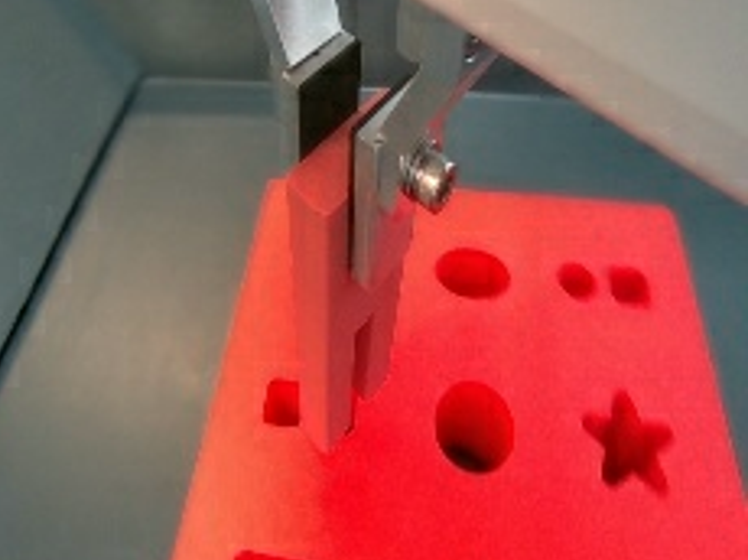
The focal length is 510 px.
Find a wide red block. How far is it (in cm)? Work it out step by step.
Position in the image: (531, 532)
Edges: (196, 467), (736, 467)
Size in pixels = 736 - 196 = 540 px
Actual size: about 22.9 cm
Distance = focal length * actual size / size in pixels = 510 * 22.9 / 540 = 21.6 cm
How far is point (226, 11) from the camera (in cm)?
41.8
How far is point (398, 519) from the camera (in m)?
0.209
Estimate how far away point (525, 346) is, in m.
0.243
